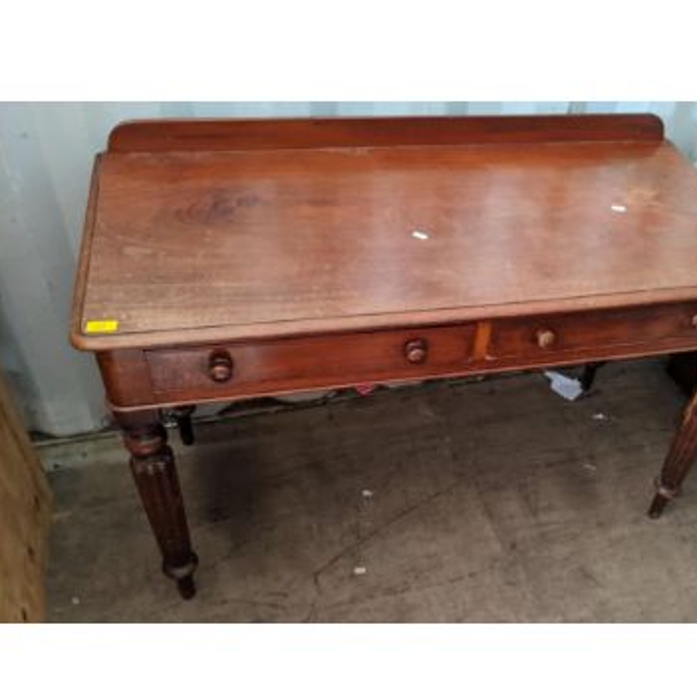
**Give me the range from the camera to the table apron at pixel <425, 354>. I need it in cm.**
184.5 cm

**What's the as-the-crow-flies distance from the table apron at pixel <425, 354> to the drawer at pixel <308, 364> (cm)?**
19.3 cm

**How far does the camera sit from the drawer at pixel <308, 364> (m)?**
1.798 m

